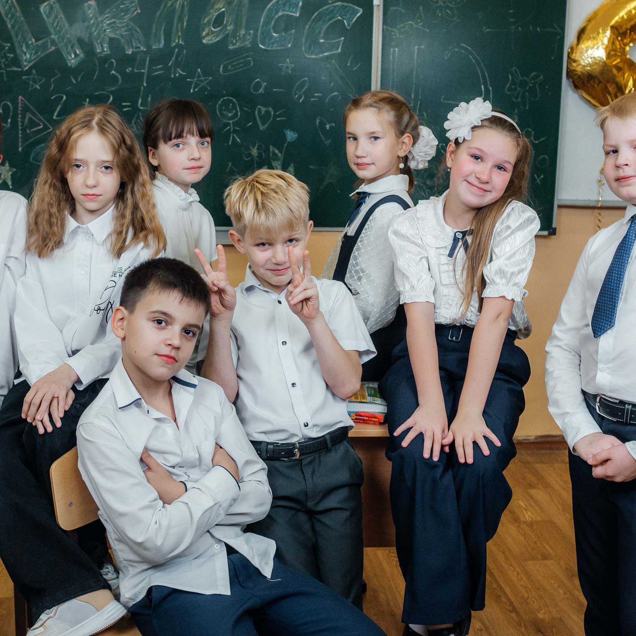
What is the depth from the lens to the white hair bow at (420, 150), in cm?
234.0
